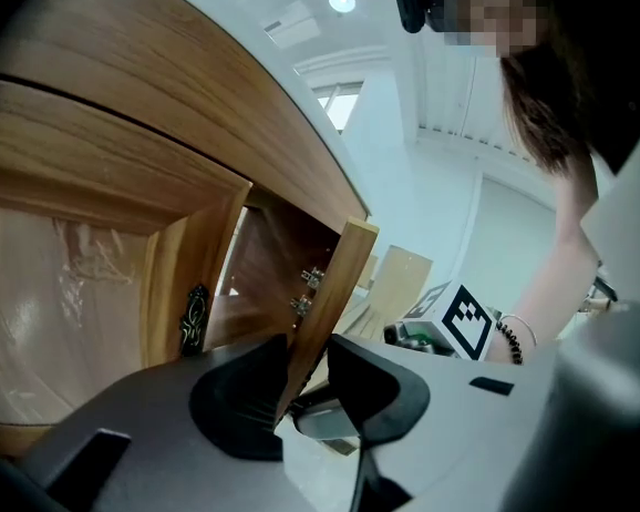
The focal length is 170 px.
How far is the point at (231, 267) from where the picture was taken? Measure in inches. 20.7 in
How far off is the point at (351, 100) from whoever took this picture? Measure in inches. 112.7 in
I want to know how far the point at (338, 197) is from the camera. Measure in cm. 21.2 cm
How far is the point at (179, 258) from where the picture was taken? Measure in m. 0.081 m
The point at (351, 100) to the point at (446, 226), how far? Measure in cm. 332.7 cm
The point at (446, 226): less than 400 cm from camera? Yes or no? Yes
